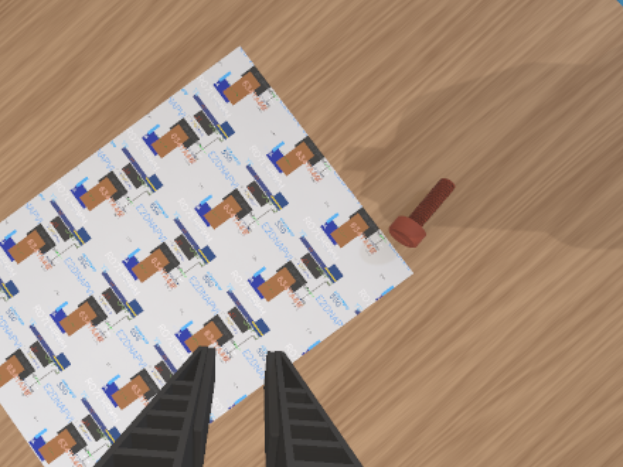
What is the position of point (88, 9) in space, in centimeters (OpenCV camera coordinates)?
(-16.9, -16.8, 29.6)

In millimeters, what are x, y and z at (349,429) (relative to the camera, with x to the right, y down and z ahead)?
(25, 140, 287)

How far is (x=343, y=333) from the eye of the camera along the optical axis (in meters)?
0.30

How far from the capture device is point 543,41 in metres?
0.35

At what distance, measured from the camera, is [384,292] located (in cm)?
30.5

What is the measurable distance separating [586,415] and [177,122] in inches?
14.13

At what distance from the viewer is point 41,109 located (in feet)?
0.92

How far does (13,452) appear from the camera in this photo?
9.58 inches

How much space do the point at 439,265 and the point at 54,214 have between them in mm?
283

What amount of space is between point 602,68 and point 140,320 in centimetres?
38.1

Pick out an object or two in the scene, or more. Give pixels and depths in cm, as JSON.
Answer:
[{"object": "bolt", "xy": [411, 225], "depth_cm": 29.1}]

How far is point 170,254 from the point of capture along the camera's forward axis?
0.925 ft

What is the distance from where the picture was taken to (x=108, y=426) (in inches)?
10.13

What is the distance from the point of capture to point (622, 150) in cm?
34.8
